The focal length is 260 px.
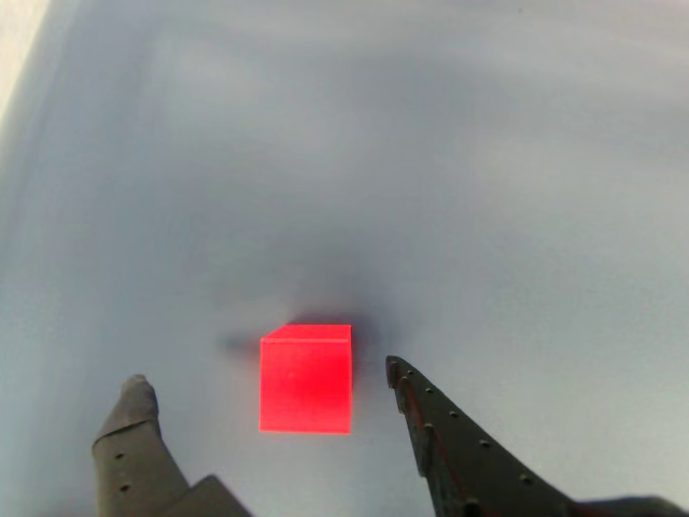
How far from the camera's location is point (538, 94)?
0.464 feet

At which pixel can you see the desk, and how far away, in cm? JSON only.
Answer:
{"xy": [484, 215], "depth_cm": 14.2}

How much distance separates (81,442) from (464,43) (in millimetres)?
293

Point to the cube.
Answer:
(307, 377)

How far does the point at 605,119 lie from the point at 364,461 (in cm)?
22.6

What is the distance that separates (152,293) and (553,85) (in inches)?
9.58

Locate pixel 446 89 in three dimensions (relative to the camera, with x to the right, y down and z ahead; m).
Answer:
(0.059, -0.090, 0.141)

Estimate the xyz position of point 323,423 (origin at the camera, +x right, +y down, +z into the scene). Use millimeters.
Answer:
(-5, 63, 101)

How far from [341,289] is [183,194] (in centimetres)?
10.0

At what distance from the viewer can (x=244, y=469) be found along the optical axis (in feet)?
0.46

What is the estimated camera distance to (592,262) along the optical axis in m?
0.14

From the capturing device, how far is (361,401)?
0.14m

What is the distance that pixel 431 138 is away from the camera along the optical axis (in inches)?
5.58

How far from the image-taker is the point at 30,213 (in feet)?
0.45

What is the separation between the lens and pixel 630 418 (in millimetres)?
139

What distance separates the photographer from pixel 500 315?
0.14 m
